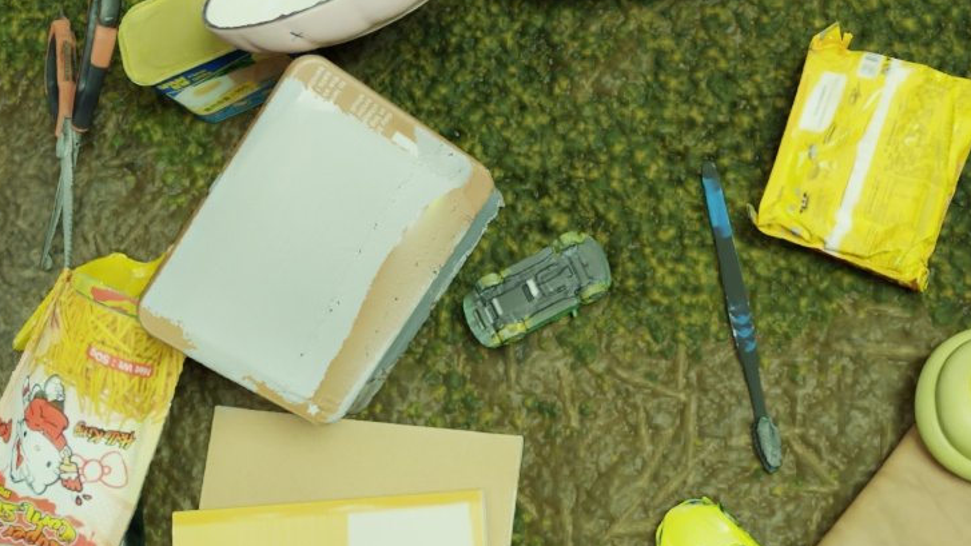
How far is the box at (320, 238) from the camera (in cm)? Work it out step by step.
Edges: (405, 111), (229, 380)
Physical size ≈ 18.5 cm
Size in pixels = √((405 - 229)² + (380 - 111)²) = 321 px
Focal length ≈ 1230 px
Distance = focal length × physical size / size in pixels = 1230 × 18.5 / 321 = 70.9 cm
